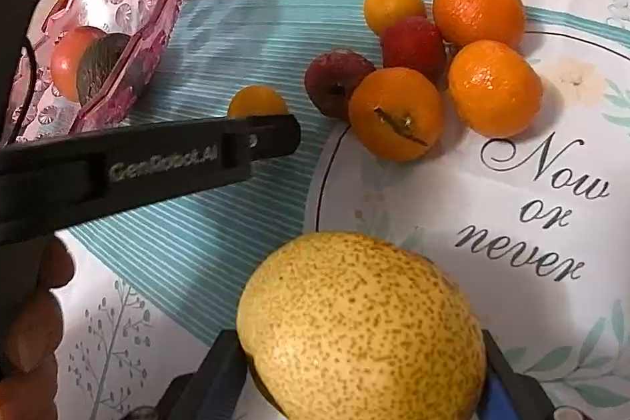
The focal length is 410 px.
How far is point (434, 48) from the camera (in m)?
0.17
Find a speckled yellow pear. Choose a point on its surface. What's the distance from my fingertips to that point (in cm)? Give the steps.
Where the fingertips would meet: pixel (357, 341), depth ≈ 12.9 cm
Speckled yellow pear: pixel (361, 352), depth ≈ 8.0 cm
Ahead = object depth − fingertip depth = 8.0 − 12.9 = -4.9 cm
Right of the fingertips ≈ 0.0 cm
Down from the fingertips ≈ -1.2 cm
Straight-line distance = √(ahead² + right² + down²) = √((-4.9)² + 0.0² + (-1.2)²) = 5.0 cm
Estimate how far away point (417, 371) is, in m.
0.08
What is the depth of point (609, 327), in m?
0.13
